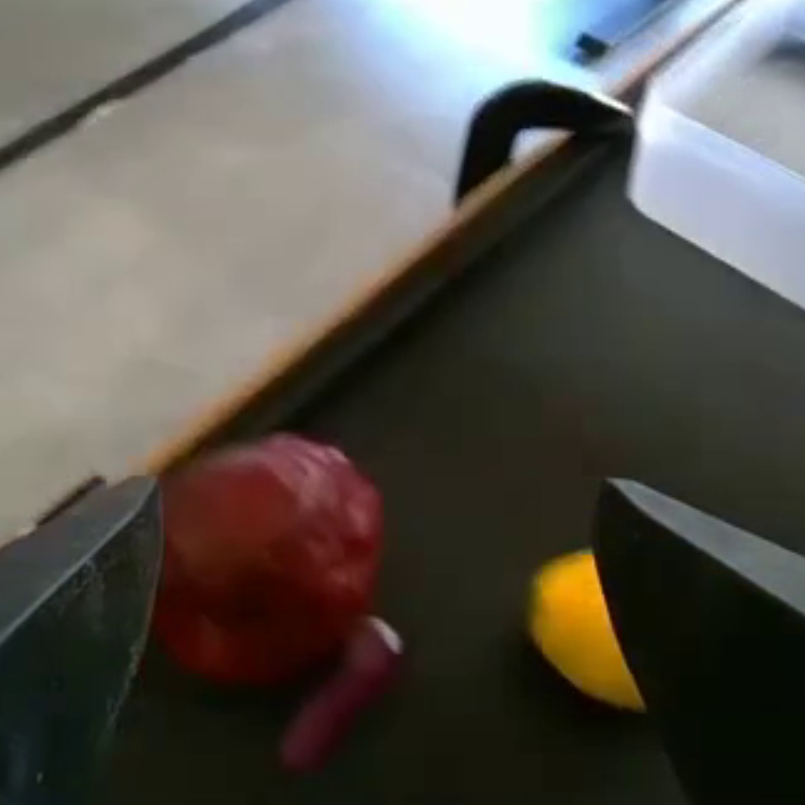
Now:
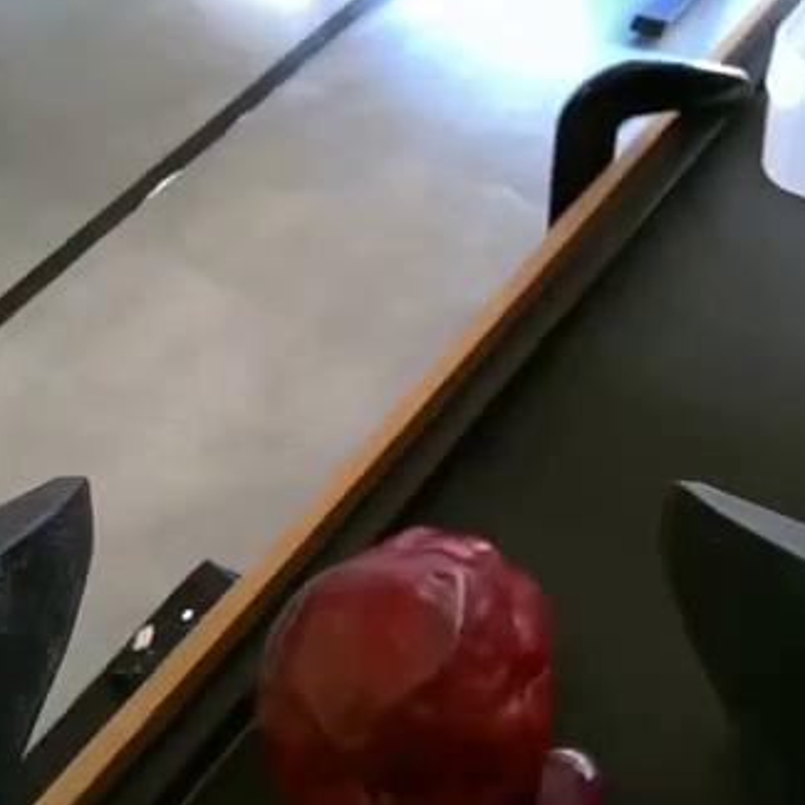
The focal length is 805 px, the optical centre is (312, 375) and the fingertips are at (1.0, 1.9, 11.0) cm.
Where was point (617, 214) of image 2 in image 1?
[505, 210]
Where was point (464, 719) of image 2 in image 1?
[300, 575]
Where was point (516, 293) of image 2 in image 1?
[404, 266]
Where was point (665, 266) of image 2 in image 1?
[533, 263]
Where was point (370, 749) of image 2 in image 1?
[223, 587]
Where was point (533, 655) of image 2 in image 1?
[365, 540]
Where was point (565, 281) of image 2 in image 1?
[448, 261]
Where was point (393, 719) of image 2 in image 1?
[245, 567]
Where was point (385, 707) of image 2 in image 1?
[240, 558]
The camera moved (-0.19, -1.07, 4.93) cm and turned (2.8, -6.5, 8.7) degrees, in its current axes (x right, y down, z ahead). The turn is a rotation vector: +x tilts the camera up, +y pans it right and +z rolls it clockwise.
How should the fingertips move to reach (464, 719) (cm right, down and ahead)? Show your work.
Match in image 1: (300, 575)
Lens distortion: small
Corrected for the turn = (300, 575) rotated by (-2.8, 6.5, -8.7) degrees = (426, 611)
Parallax in y = 611 - 719 = -108 px
Pixels from centre = 611 - 375 = 236 px
Depth = (focal length · move down - pixels from centre · move ahead) / parallax = (805 · (-1.07) - 236 · 4.93) / (-108) = (-861.35 - 1163.48) / (-108) = -2024.83 / (-108) = 18.7 cm
Right of the camera = (x - centre x) · depth / focal length = (464 - 312) · 18.7 / 805 = 3.5 cm
Down from the camera = (y - centre y) · depth / focal length = (719 - 375) · 18.7 / 805 = 8.0 cm
From the fingertips = (right, down, depth) - fingertips = (3.5, 8.0, 18.7) - (1.0, 1.9, 11.0) = (2.5, 6.1, 7.7) cm
Between the fingers? no
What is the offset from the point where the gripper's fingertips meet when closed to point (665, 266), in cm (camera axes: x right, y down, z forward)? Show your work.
Match in image 1: (533, 263)
Lens distortion: small
Corrected for the turn = (533, 263) rotated by (-2.8, 6.5, -8.7) degrees = (615, 259)
Parallax in x = 615 - 665 = -50 px
Pixels from centre = 615 - 312 = 303 px
Depth = (focal length · move right - pixels from centre · move ahead) / parallax = (805 · (-0.19) - 303 · 4.93) / (-50) = (-152.95 - 1493.79) / (-50) = -1646.74 / (-50) = 32.9 cm
Right of the camera = (x - centre x) · depth / focal length = (665 - 312) · 32.9 / 805 = 14.4 cm
Down from the camera = (y - centre y) · depth / focal length = (266 - 375) · 32.9 / 805 = -4.5 cm
From the fingertips = (right, down, depth) - fingertips = (14.4, -4.5, 32.9) - (1.0, 1.9, 11.0) = (13.4, -6.4, 21.9) cm
Between the fingers? no
